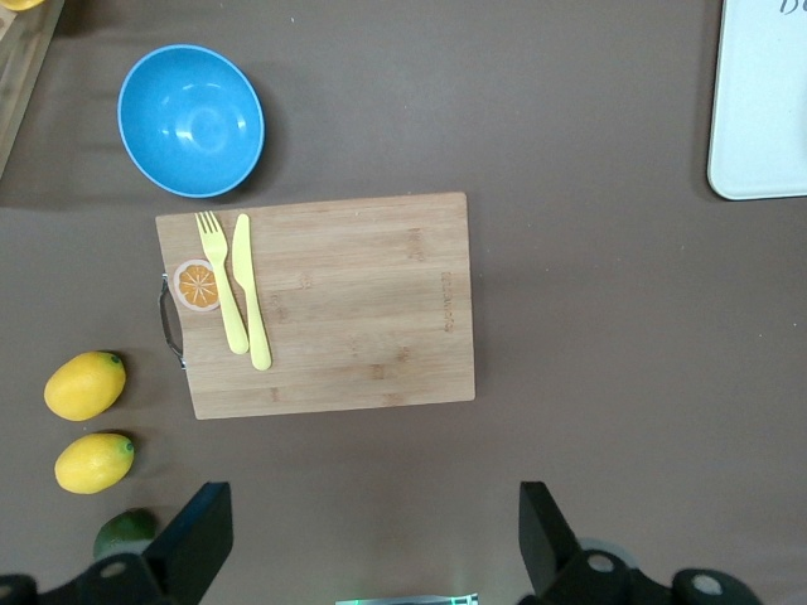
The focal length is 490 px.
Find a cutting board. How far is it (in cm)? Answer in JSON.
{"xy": [362, 277], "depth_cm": 53.3}
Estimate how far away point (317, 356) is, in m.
0.554
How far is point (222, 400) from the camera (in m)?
0.564
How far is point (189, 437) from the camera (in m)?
0.588
